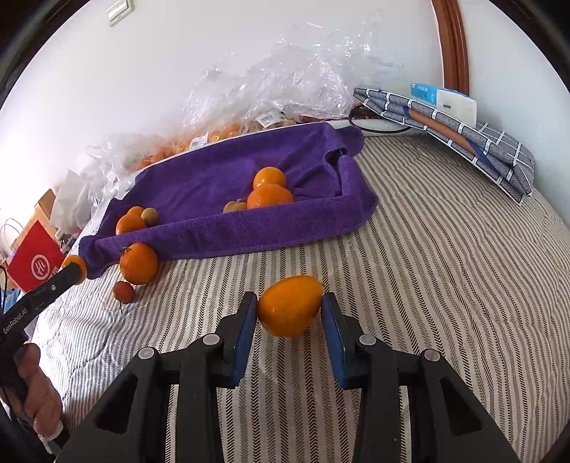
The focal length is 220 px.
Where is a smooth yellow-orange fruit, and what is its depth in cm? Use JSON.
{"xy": [289, 305], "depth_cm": 10.7}
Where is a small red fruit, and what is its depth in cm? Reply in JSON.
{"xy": [124, 292], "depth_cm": 16.4}
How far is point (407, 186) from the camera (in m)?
0.21
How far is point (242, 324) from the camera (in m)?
0.09
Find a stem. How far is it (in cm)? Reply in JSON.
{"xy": [126, 250], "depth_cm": 17.2}
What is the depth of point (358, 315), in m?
0.13
